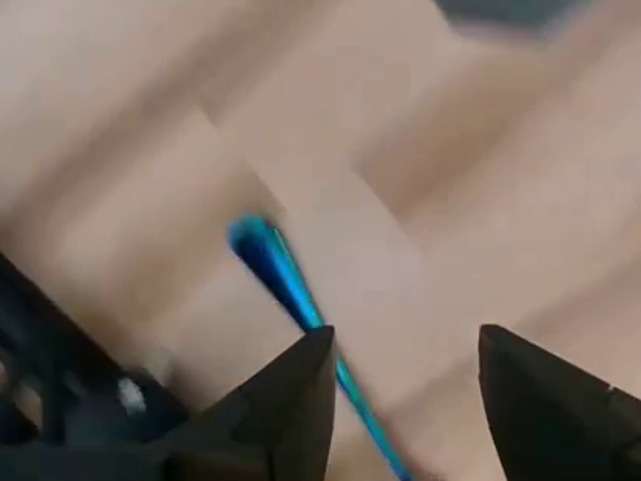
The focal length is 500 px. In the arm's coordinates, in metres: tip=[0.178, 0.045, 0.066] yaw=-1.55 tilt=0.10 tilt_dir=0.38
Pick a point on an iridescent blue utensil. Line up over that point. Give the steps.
Iridescent blue utensil: pixel (257, 242)
Going straight down, the gripper lands at: (400, 253)
Error right in the picture: about -0.057 m
Error up in the picture: about 0.005 m
Picture right, in the arm's axes = (cos(yaw), sin(yaw)) = (cos(-1.55), sin(-1.55)) = (0.021, -1.000)
Picture up, in the arm's axes = (-sin(yaw), cos(yaw)) = (1.000, 0.021)
Move = error right * picture right + error up * picture up = -0.057 * (0.021, -1.000) + 0.005 * (1.000, 0.021) = (0.004, 0.057) m
Goal = tip + move = (0.178, 0.045) + (0.004, 0.057) = (0.182, 0.102) m
Distance to move = sqrt(0.004^2 + 0.057^2) = 0.057 m
Lined up already (within 0.02 m)? 0.057 >= 0.02, so no
